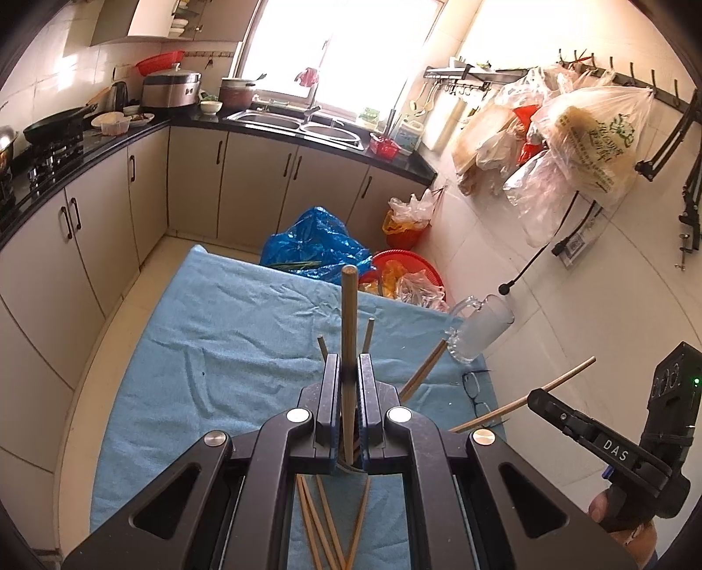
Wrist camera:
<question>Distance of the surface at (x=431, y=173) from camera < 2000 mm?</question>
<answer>yes</answer>
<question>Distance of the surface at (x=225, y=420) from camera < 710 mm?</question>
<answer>yes</answer>
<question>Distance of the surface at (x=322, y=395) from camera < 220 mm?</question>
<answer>yes</answer>
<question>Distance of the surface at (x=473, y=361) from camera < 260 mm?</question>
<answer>no</answer>
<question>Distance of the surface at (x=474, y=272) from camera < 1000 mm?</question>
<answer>yes</answer>
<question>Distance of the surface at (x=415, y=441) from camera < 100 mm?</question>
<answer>yes</answer>
